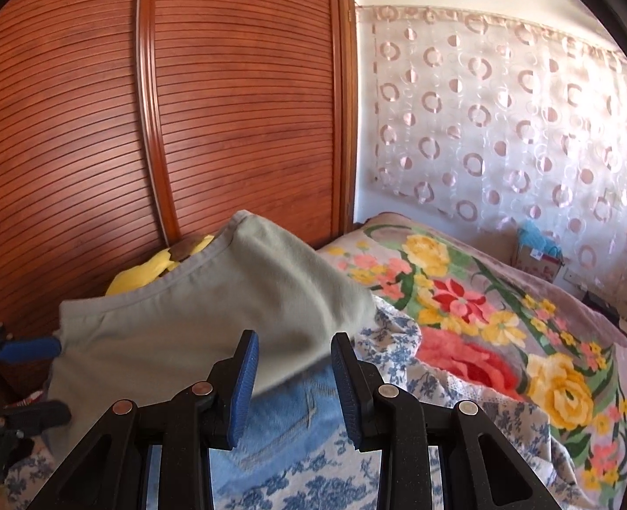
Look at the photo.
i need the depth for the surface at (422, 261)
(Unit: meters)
It's about 0.951 m away.
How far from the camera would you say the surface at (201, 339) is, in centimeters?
It's roughly 14.9 cm from the lens.
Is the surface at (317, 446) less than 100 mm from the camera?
Nope
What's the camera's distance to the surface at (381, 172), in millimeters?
1936 mm.
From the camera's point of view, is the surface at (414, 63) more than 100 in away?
Nope
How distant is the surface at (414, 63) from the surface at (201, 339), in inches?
Estimated: 76.4 in.
